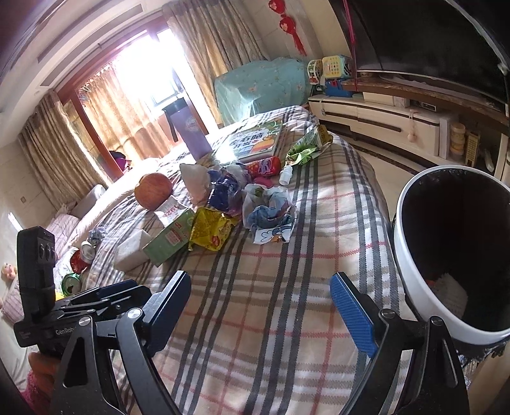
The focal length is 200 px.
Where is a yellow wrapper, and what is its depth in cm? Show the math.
Pixel: (210, 228)
Edge pixels: (208, 250), (218, 211)
Span in the image = sqrt((218 - 208)^2 + (250 - 211)^2) = 40 px
Actual span: about 4.5 cm
Distance from the camera = focal length * actual span / span in the image = 200 * 4.5 / 40 = 22.5 cm
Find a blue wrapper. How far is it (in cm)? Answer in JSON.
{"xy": [225, 188], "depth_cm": 22.2}
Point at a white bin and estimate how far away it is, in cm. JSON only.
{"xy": [411, 255], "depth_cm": 11.2}
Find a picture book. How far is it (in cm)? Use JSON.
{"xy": [255, 140], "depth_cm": 39.5}
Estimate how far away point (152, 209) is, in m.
0.416
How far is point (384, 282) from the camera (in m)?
0.122
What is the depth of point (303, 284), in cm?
16.2
